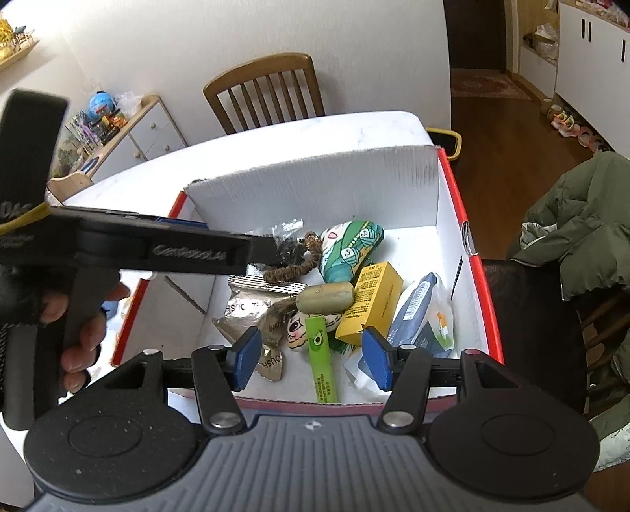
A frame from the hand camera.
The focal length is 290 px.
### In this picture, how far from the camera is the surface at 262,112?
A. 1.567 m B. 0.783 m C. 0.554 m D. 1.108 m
D.

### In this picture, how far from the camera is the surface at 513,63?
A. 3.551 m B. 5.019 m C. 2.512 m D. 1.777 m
D.

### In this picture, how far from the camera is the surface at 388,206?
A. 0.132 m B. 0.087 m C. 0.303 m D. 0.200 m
C.

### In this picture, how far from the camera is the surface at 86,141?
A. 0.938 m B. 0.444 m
A.

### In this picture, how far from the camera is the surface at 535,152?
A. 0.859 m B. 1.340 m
B.

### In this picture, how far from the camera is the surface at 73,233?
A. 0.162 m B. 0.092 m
B.

